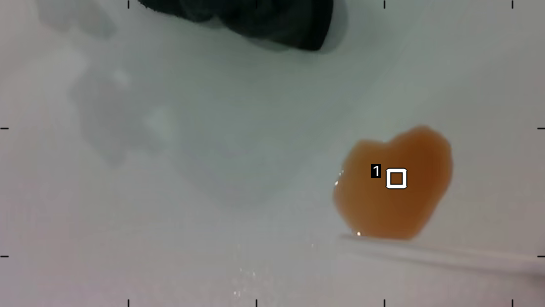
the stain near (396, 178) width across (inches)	1.5
